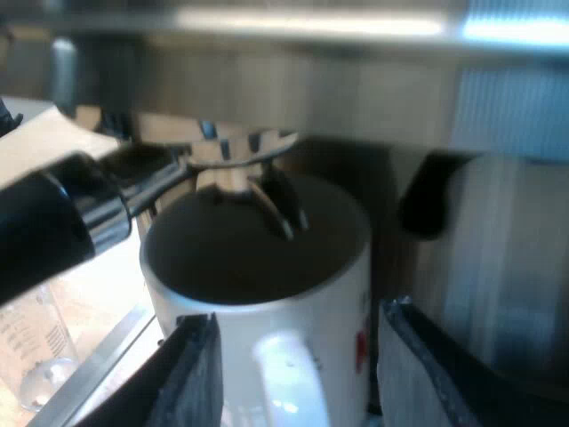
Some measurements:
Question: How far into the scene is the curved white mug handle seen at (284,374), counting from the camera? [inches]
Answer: roughly 6.3 inches

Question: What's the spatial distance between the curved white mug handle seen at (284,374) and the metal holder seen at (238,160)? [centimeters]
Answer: roughly 6.4 centimeters

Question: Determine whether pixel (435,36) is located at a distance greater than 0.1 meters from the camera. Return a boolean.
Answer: false

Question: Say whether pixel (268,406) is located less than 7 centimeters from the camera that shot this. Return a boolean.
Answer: false

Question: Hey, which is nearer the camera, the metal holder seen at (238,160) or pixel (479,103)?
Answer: pixel (479,103)

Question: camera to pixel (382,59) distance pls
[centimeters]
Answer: roughly 7.4 centimeters

